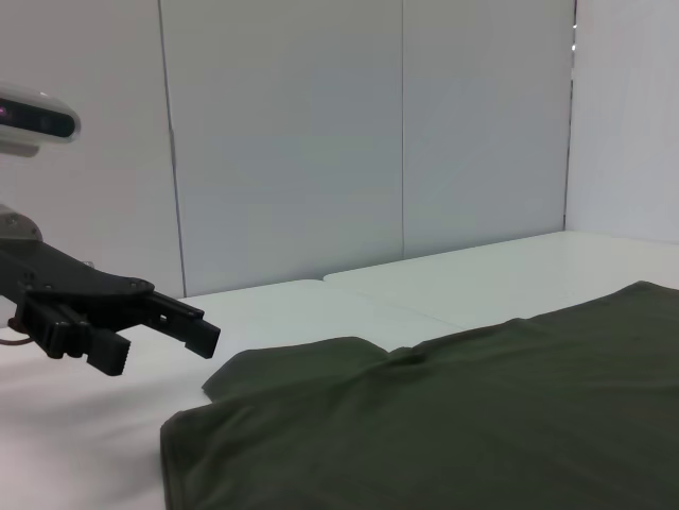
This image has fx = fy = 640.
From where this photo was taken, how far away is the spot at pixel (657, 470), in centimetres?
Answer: 41.1
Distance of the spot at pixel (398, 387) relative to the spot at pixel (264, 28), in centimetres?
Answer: 57.5
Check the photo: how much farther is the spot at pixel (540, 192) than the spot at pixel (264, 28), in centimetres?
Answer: 36.5
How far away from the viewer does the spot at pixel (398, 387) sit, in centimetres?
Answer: 54.3
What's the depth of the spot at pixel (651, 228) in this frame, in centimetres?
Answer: 115.1
